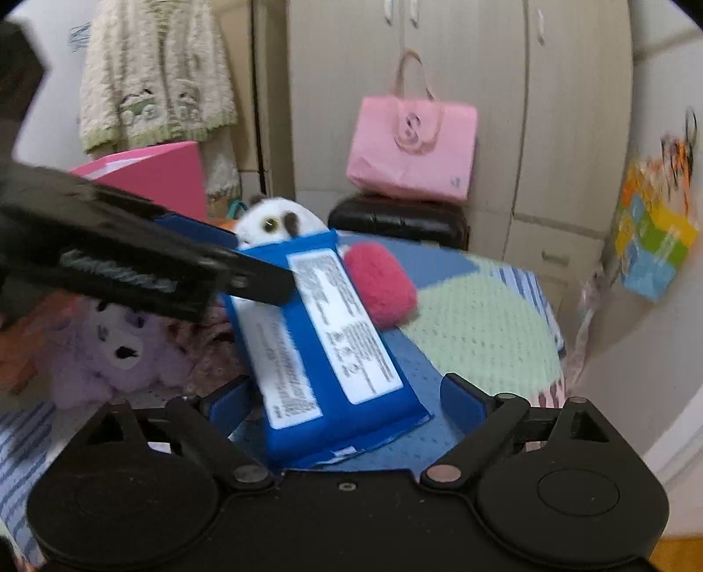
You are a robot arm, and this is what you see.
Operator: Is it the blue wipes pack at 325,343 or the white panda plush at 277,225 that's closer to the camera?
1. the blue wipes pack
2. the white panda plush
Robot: 1. the blue wipes pack
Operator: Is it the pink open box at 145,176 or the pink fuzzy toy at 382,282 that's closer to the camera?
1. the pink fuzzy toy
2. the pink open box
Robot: 1. the pink fuzzy toy
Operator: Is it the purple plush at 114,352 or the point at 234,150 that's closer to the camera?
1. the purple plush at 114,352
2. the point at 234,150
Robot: 1. the purple plush at 114,352
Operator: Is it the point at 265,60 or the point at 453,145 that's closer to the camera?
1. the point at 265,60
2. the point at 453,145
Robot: 2. the point at 453,145
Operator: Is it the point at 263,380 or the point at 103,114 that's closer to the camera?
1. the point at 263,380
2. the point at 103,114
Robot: 1. the point at 263,380
